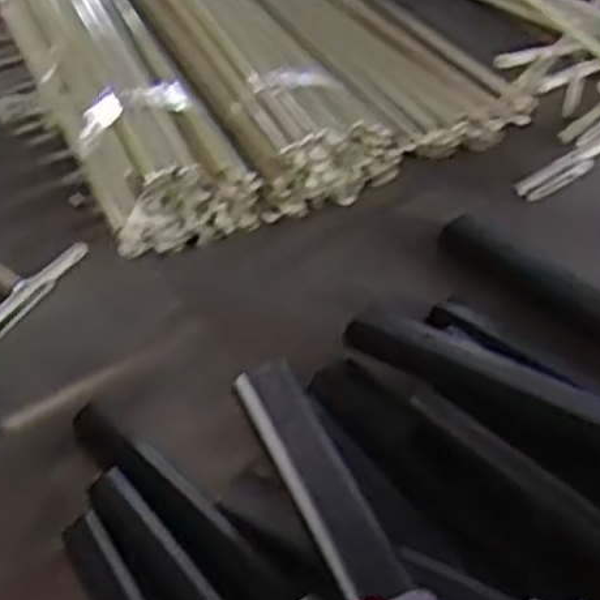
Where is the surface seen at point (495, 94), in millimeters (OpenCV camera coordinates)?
(219, -231, 1029)

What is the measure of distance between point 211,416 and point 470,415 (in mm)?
199

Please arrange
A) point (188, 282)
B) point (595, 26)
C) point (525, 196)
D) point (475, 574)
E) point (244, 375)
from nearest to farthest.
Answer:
point (475, 574), point (244, 375), point (188, 282), point (525, 196), point (595, 26)

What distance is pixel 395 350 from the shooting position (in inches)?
29.23

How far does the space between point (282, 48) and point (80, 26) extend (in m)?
0.227

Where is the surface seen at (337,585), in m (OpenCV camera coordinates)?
(0.024, 0.178, 0.595)

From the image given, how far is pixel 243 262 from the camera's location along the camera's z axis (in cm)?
89.0

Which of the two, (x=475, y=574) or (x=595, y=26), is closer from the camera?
(x=475, y=574)

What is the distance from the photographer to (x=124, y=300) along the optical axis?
0.863 m

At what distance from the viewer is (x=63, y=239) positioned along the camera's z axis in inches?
35.32

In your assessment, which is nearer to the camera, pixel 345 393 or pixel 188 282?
pixel 345 393

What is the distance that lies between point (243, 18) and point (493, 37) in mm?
311

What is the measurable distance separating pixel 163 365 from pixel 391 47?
51.6 centimetres

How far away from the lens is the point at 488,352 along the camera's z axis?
0.736m

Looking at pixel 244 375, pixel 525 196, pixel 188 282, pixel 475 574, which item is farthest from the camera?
pixel 525 196

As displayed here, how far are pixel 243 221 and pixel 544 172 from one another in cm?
32.6

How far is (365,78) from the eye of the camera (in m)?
1.014

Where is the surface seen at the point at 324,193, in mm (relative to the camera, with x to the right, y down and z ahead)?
(24, -108, 938)

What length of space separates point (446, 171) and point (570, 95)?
17.5cm

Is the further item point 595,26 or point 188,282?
point 595,26

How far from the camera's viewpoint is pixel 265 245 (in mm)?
909

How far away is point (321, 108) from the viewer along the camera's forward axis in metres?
0.918

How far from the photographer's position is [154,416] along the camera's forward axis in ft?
2.444
